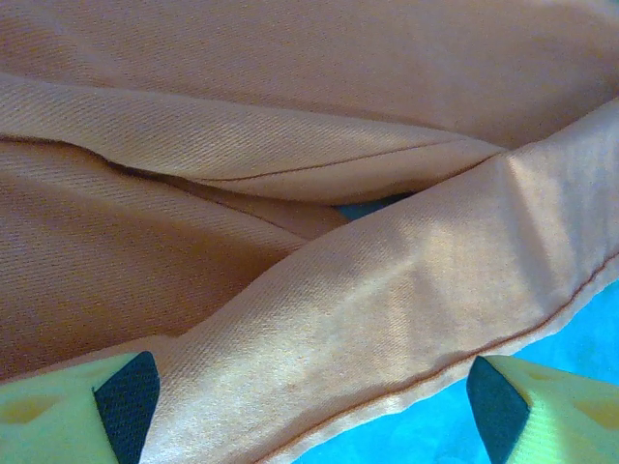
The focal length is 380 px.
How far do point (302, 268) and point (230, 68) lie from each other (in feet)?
0.330

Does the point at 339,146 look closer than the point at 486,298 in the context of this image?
Yes

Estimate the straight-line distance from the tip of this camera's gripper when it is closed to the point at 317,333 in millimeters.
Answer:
63

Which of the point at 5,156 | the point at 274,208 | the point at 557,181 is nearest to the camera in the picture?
the point at 5,156

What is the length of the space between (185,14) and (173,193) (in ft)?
0.276

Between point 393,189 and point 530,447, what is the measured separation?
138mm

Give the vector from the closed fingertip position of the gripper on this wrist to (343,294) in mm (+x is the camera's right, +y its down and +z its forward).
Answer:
(13, -4, 63)

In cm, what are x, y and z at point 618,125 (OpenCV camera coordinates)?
(21.7, -7.5, 26.5)

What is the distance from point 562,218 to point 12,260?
285 mm

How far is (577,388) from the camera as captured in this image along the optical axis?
7.2cm

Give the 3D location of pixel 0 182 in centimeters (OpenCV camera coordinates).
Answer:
(-11.2, -1.8, 13.6)

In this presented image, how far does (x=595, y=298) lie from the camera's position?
29.1 centimetres

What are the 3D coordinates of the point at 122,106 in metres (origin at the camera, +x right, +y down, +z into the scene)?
(-0.070, -0.047, 0.141)

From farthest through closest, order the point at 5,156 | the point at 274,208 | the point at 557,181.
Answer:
the point at 557,181 → the point at 274,208 → the point at 5,156

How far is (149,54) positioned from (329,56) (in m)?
0.091

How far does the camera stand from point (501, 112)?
26.2 centimetres

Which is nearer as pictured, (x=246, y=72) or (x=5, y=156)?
(x=5, y=156)

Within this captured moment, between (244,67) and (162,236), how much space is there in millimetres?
90

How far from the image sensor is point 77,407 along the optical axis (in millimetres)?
64

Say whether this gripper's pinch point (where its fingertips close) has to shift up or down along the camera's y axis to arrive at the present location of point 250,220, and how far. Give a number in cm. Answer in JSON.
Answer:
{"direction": "up", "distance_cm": 3.5}

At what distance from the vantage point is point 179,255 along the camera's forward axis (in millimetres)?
159

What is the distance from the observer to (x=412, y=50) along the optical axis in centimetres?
23.0

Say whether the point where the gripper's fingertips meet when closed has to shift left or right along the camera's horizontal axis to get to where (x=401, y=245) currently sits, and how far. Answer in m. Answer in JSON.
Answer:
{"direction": "right", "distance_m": 0.041}

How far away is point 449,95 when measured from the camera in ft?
0.791

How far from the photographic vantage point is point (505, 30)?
0.893 ft

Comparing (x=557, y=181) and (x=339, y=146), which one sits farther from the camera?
(x=557, y=181)

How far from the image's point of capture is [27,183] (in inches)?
5.49
